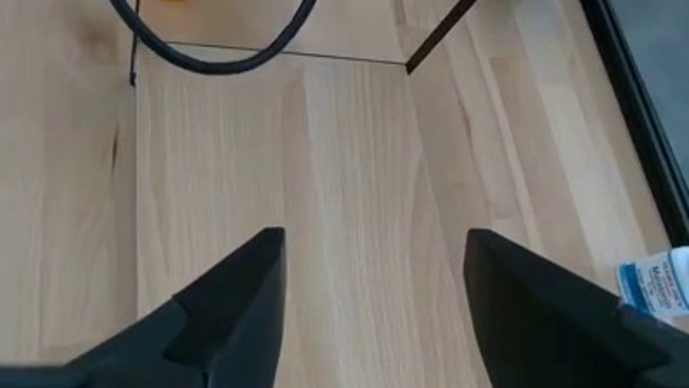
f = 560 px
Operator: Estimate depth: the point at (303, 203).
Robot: 35.9 cm
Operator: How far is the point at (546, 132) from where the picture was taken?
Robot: 52.7 cm
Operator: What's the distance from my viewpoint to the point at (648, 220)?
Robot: 53.5 cm
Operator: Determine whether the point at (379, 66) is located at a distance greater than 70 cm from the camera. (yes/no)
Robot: No
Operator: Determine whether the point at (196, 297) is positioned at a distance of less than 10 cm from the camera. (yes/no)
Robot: Yes
